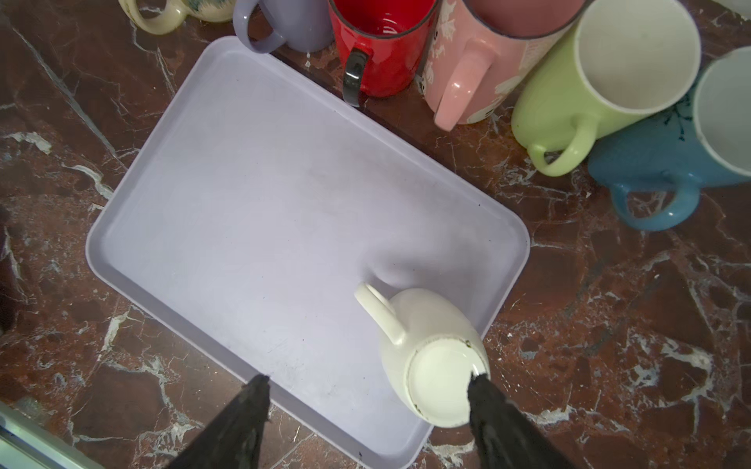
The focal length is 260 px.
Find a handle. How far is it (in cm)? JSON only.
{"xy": [376, 305], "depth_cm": 20.7}
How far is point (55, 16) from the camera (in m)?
0.292
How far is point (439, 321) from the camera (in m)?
0.180
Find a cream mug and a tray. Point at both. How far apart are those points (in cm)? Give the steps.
Cream mug: pixel (434, 355), depth ≈ 16.4 cm
Tray: pixel (272, 202), depth ≈ 27.5 cm
Offset across the image ≈ 17.3 cm
Depth offset = 27.5 − 16.4 = 11.1 cm
Distance = √(offset across the image² + depth offset²) = √(17.3² + 11.1²) = 20.6 cm
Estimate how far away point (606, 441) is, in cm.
26.0
